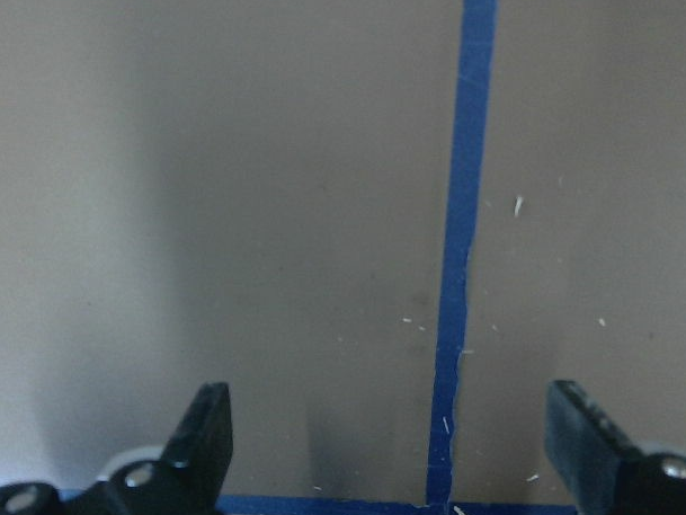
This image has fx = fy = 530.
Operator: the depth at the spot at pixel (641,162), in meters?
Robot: It's about 0.165 meters away.
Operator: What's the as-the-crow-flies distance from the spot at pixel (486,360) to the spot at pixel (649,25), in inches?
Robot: About 4.6 inches.
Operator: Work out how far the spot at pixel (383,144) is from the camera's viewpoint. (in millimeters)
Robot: That's 168 millimeters.
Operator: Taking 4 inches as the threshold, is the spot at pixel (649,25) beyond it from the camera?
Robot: Yes.
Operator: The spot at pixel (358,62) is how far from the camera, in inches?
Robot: That's 6.3 inches.
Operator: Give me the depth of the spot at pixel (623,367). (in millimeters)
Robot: Somewhere near 186 millimeters.
